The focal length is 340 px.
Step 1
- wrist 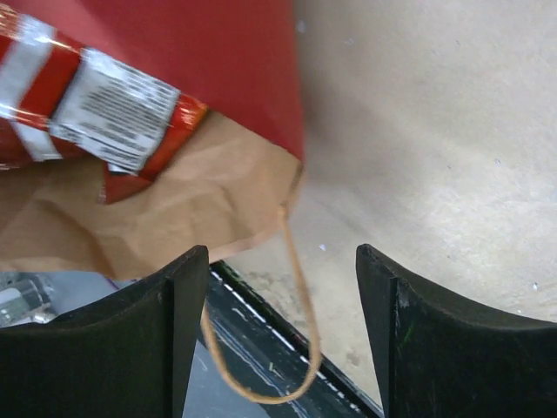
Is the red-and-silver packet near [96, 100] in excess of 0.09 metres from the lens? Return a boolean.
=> true
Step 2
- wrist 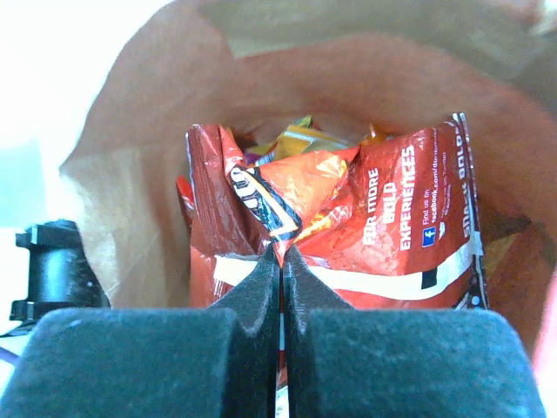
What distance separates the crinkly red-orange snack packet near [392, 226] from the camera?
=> 0.153 metres
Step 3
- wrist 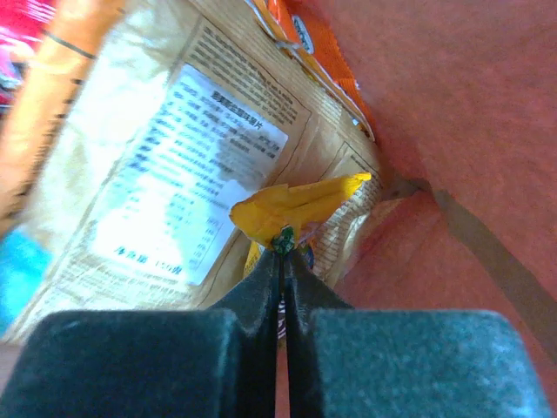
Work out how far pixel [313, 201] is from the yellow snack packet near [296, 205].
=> 0.008 metres
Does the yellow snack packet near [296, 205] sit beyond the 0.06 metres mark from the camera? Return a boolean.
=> true
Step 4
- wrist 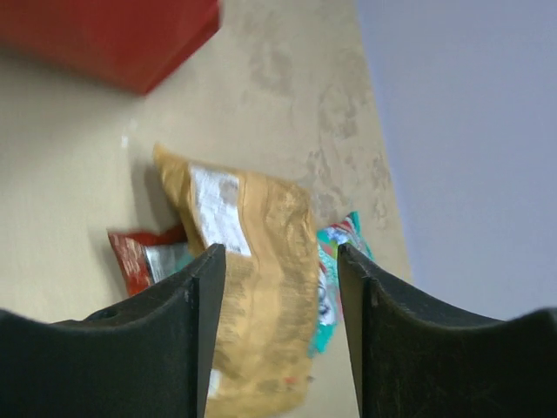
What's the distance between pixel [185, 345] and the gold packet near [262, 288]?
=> 0.249 metres
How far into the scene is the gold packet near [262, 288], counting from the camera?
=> 0.334 metres
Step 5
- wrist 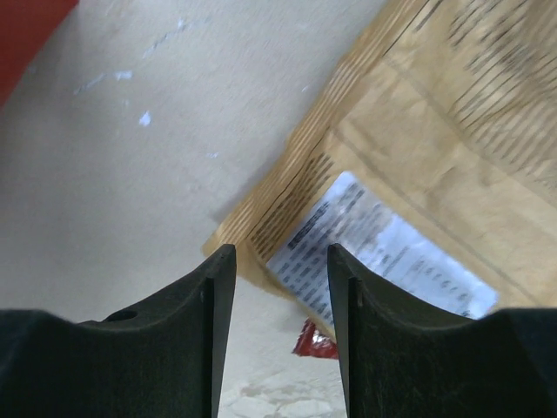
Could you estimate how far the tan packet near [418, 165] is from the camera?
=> 0.149 metres
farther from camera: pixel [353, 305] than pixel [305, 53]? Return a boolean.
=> false
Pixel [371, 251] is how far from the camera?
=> 0.154 metres
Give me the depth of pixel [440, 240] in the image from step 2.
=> 0.157 metres
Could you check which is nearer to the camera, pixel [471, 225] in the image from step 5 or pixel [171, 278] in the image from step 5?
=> pixel [471, 225] in the image from step 5
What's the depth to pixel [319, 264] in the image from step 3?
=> 0.237 metres
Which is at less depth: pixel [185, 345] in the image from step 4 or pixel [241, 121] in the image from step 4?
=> pixel [185, 345] in the image from step 4
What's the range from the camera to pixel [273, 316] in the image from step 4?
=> 0.333 metres
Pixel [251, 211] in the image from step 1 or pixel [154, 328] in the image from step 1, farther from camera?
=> pixel [251, 211] in the image from step 1
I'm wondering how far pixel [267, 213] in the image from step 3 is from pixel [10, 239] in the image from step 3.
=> 0.112 metres
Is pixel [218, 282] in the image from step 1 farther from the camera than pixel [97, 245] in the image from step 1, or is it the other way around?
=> pixel [218, 282] in the image from step 1
